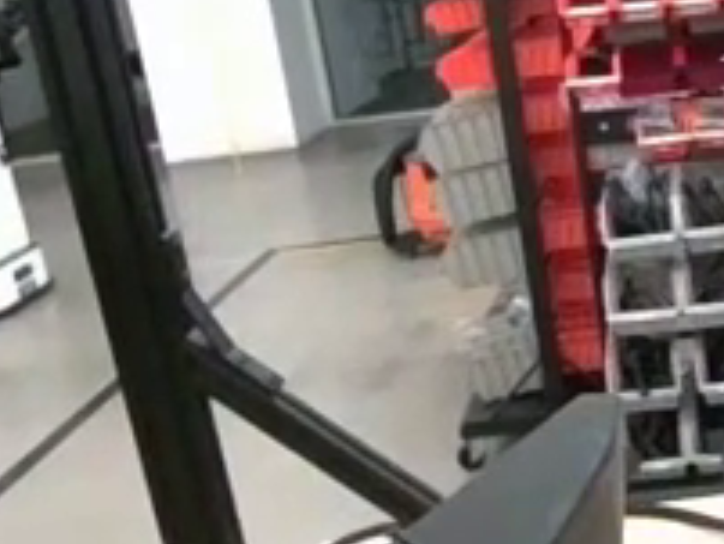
The surface at (567, 225) and the surface at (52, 401): which is further from the camera?
The surface at (52, 401).
does the surface at (387, 362) sit further than 2 m away from the lens
(Y/N)
Y.
i need the depth for the surface at (588, 250)
Measure in metres.
Roughly 2.57 m.
